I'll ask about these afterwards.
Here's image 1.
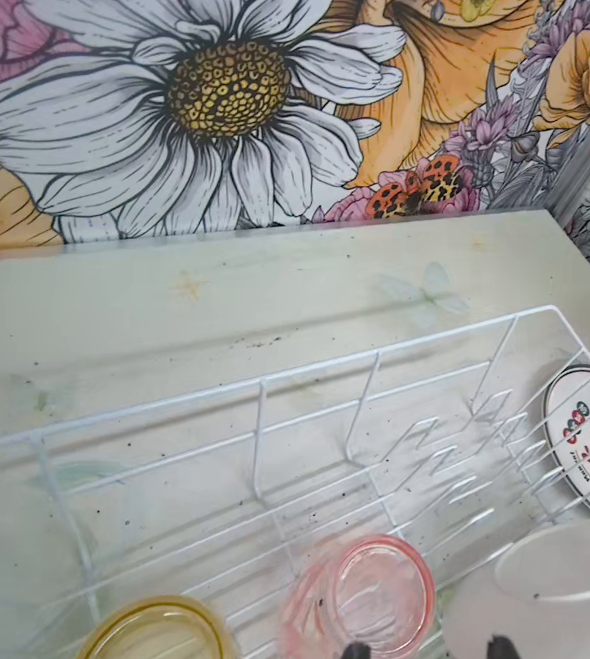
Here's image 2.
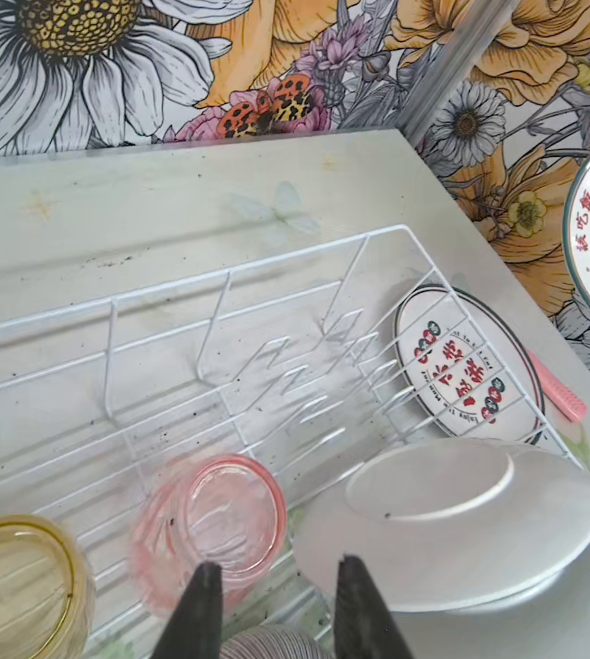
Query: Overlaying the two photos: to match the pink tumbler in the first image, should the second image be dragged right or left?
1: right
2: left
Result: 1
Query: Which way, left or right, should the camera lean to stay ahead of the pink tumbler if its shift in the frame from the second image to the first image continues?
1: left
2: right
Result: 2
